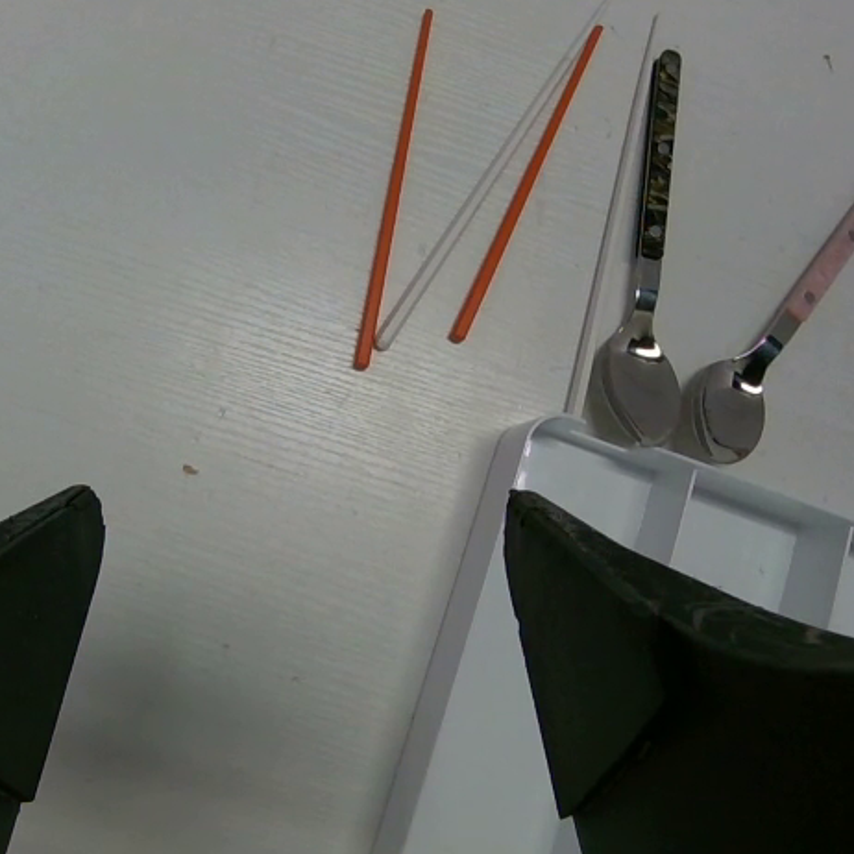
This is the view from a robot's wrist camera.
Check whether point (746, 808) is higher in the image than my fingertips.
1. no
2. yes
1
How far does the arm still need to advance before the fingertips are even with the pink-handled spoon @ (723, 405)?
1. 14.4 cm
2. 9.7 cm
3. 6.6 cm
1
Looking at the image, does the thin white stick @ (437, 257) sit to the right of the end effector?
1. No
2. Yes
2
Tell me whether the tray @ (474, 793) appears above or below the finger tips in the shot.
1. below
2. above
1
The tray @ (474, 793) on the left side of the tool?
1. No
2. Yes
1
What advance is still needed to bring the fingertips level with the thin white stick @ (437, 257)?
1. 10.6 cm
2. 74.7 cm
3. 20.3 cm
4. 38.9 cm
3
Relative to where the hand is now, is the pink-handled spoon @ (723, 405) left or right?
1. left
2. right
2
